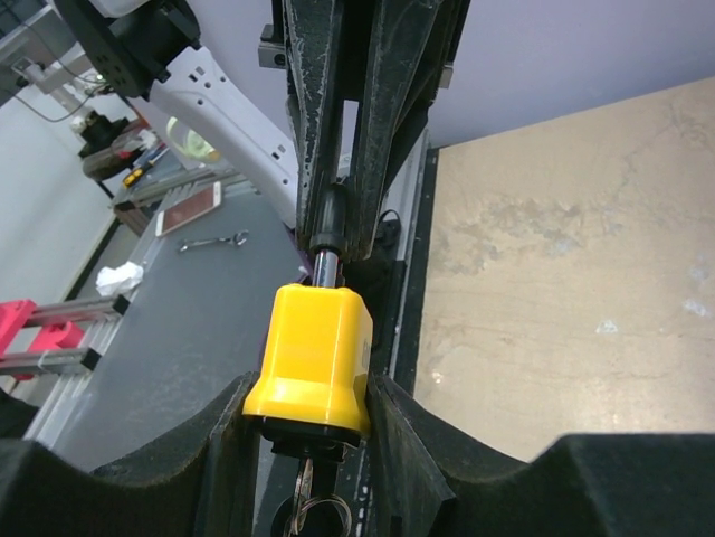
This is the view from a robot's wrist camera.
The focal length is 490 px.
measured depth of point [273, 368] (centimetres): 11.3
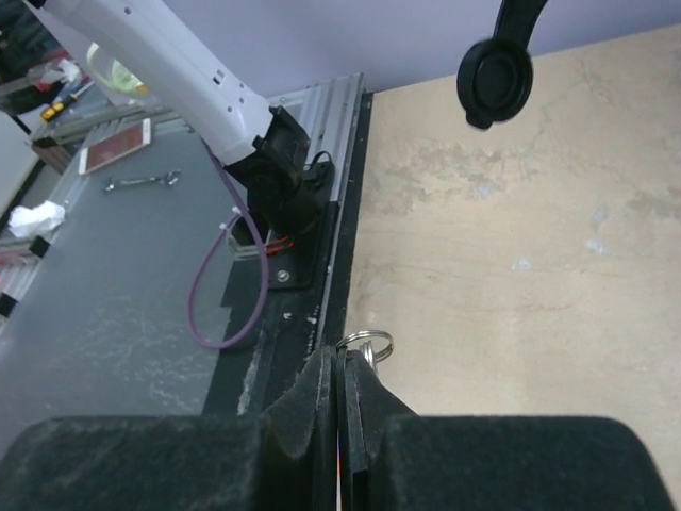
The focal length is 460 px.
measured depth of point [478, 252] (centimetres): 48.2
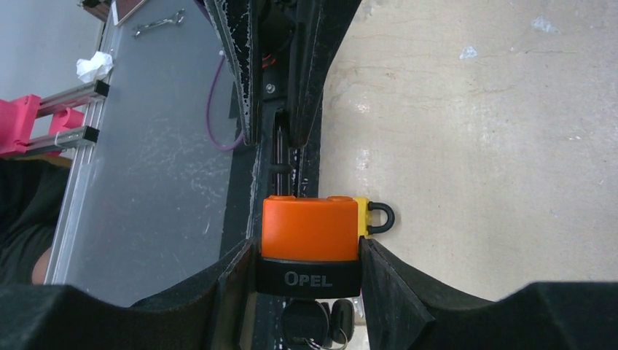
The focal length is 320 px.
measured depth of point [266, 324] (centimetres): 38.6
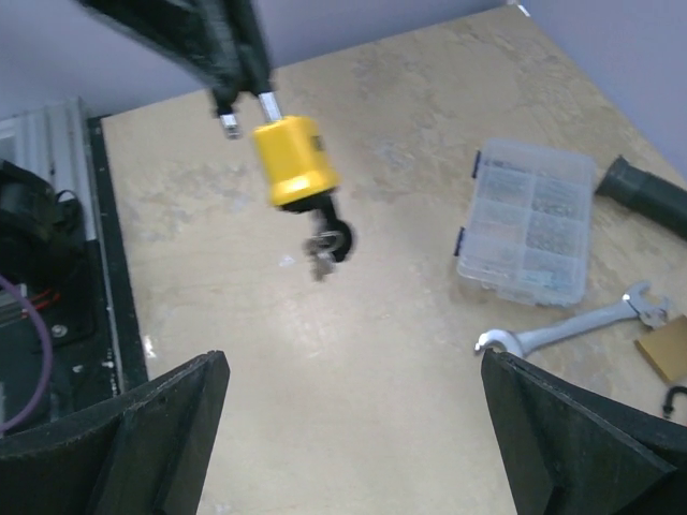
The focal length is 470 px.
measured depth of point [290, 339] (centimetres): 51.6
